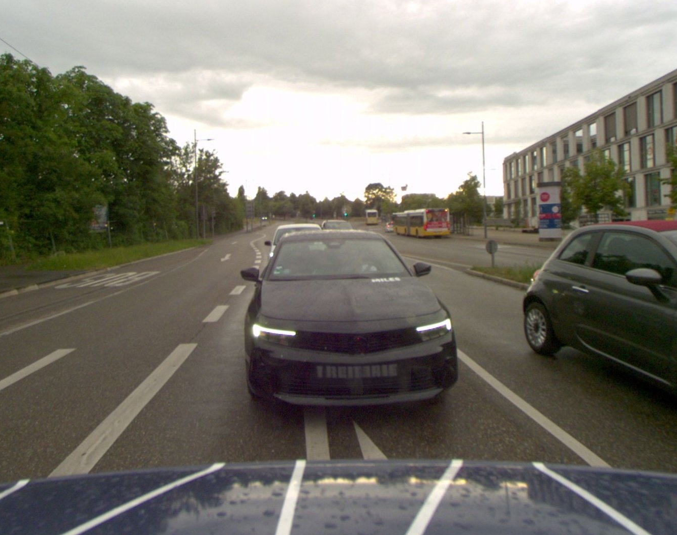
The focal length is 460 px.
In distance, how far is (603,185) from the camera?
2578cm

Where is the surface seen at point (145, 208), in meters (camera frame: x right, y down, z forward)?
(-16.32, -5.01, 37.21)

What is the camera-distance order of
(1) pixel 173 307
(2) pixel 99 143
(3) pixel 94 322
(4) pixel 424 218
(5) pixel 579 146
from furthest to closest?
1. (5) pixel 579 146
2. (4) pixel 424 218
3. (2) pixel 99 143
4. (1) pixel 173 307
5. (3) pixel 94 322

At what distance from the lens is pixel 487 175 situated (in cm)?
4156

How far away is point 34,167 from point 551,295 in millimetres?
30116

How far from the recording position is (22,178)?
2047 centimetres

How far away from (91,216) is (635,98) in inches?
2141

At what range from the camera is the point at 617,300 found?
425cm

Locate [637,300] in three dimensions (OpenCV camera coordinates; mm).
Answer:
(2247, 229, 3766)

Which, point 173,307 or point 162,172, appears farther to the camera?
point 162,172

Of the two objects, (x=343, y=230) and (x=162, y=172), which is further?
(x=162, y=172)

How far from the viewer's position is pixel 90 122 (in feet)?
101

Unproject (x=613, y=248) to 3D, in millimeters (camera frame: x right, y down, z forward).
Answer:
(2492, -194, 4474)

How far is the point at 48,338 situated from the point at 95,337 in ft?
2.78

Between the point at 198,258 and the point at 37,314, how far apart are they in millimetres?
14939

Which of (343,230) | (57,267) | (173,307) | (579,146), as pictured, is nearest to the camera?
(173,307)

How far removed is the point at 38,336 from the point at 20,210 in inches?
753

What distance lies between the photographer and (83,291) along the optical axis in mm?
12934

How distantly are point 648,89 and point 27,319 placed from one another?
57710mm

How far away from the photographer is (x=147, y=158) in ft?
127

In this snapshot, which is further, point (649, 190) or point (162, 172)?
point (649, 190)

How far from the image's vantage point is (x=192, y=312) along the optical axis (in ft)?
29.7

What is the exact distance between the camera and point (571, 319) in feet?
15.6
